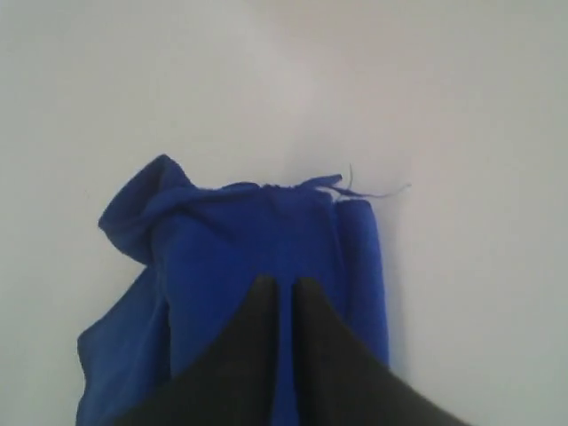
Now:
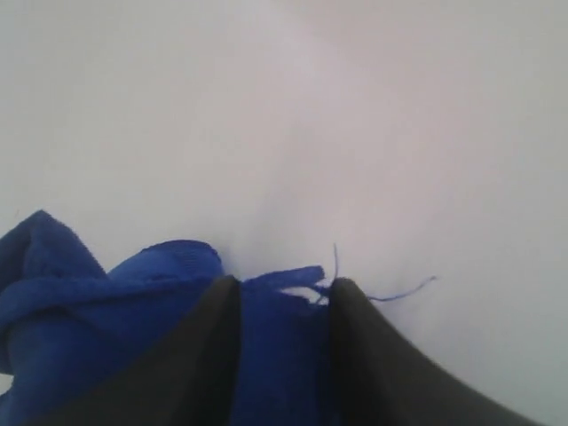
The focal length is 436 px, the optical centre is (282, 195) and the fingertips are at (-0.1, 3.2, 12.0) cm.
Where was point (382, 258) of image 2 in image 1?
[378, 175]
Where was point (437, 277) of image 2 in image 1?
[411, 182]
